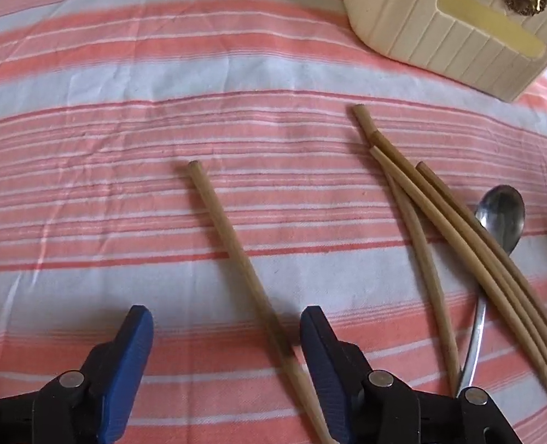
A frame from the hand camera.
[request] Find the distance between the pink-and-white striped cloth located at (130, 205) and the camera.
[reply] 13.0cm
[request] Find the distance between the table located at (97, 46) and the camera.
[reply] 15.5cm
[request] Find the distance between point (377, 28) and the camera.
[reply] 17.9cm
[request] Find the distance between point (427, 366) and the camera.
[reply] 13.1cm
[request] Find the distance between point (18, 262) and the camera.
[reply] 11.1cm
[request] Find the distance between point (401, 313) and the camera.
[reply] 13.7cm
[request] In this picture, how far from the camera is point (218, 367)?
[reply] 11.6cm
